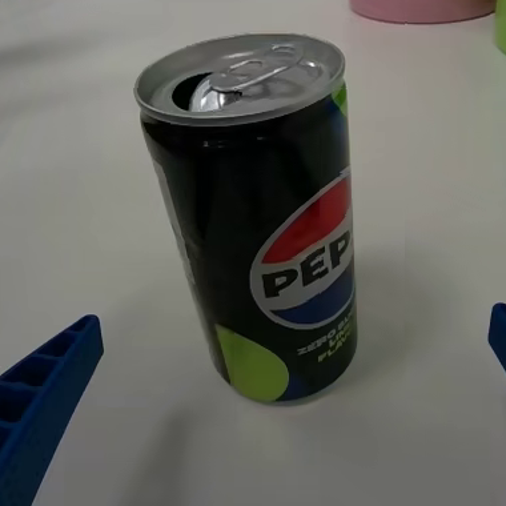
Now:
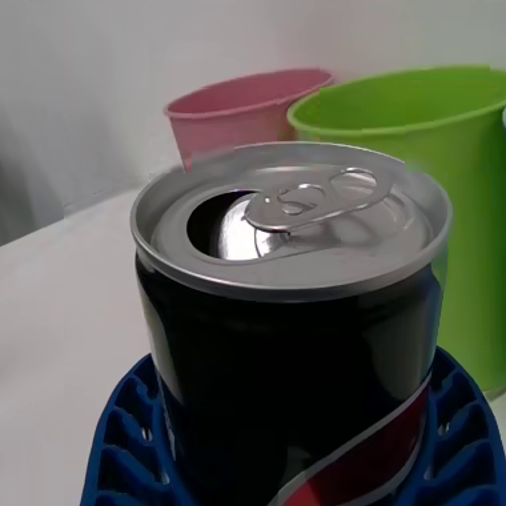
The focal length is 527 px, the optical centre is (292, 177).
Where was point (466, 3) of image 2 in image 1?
out of view
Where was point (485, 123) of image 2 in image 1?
out of view
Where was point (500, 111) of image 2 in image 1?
out of view
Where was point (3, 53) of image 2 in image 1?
out of view
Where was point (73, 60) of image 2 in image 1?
out of view
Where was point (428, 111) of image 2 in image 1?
out of view
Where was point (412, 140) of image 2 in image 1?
out of view
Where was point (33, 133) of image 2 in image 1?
out of view
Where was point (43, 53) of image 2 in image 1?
out of view
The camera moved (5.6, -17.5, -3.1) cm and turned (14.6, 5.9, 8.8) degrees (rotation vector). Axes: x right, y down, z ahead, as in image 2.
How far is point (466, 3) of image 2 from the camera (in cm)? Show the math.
In image 1: out of view, so can't triangulate
Depth: about 40.7 cm
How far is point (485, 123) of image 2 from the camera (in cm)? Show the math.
In image 1: out of view, so can't triangulate
Depth: about 30.4 cm
